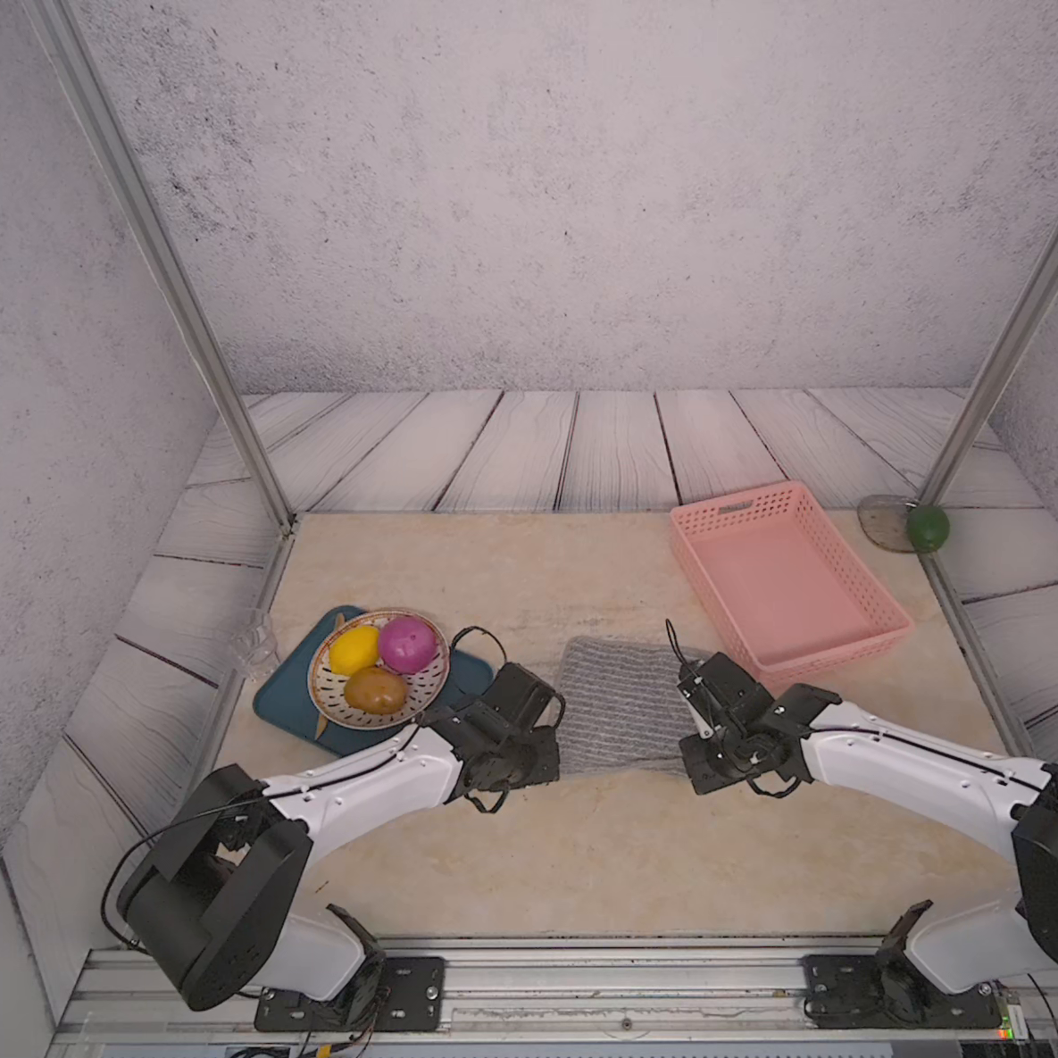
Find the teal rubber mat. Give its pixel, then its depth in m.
(287, 697), 0.991 m
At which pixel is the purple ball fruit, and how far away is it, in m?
(407, 643), 0.975 m
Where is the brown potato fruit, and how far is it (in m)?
(378, 690), 0.940 m
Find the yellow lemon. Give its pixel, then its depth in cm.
(355, 648), 99.7 cm
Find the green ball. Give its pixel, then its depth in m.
(928, 528), 1.164 m
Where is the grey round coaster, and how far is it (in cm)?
(887, 520), 122.9 cm
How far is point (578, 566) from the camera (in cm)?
117.2
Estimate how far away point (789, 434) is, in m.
1.147
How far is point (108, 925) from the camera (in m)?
0.459
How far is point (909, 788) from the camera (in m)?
0.526
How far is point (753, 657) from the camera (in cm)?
94.2
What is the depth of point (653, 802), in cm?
89.3
